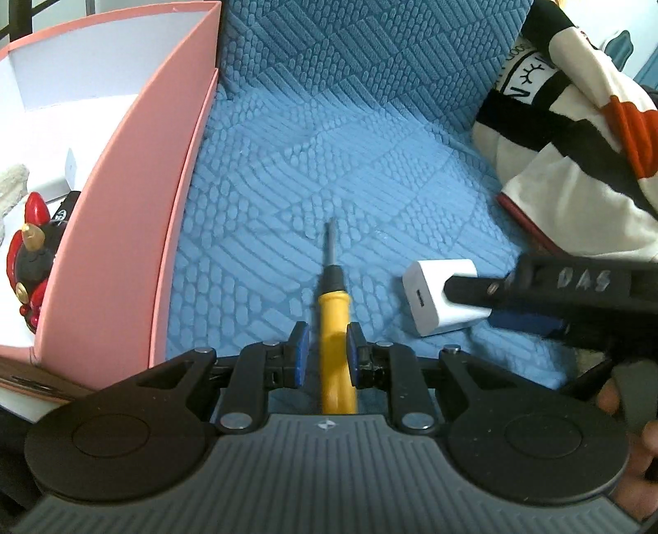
Q: Determine whether the yellow-handled screwdriver at 335,325 or the striped cloth at 576,123 is closer to the camera. Return JSON.
A: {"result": "yellow-handled screwdriver"}
Q: What's the distance to the pink box at 123,206 from the camera position (cm)? Return JSON.
A: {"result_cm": 10.2}
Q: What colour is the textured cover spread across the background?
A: The textured cover is blue.
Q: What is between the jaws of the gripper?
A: The handle of a screwdriver is between the jaws, though it isn't clear that it is being gripped.
Q: what is distance between the yellow-handled screwdriver at 335,325 and the striped cloth at 576,123
Give it in cm. Return JSON.
A: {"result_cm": 33.7}
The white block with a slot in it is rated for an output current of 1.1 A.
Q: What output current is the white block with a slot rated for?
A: It is rated for 1.1 A.
Q: From where this photo was taken, how far away is the charger at 432,304 (cm)? Return JSON.
A: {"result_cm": 19.0}
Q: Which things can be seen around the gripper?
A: screwdriver, white block, pink box, striped cloth, blue cover
